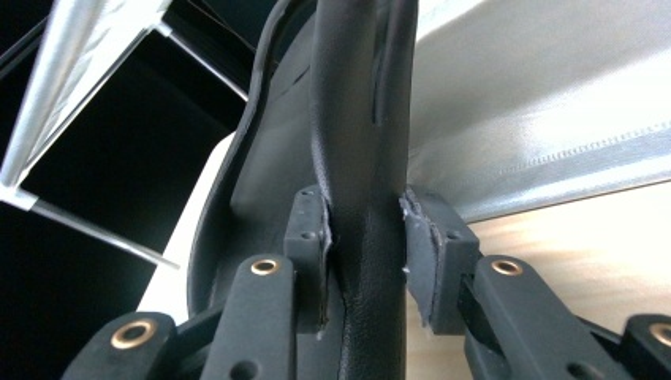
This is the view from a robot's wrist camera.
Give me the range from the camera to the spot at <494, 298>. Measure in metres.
0.061 meters
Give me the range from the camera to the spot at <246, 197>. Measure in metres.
0.178 meters
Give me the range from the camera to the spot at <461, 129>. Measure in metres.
0.219 meters
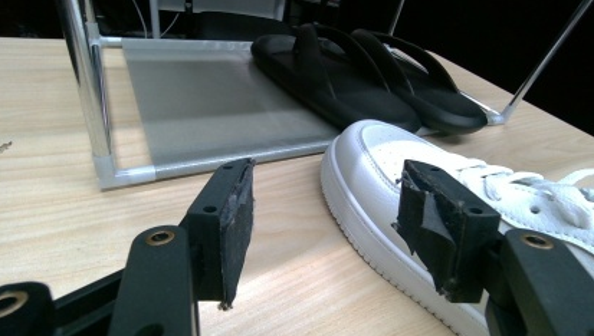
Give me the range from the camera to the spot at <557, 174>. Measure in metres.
0.349 meters
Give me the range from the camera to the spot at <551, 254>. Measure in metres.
0.060 meters
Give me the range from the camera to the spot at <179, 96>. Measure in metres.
0.315 meters
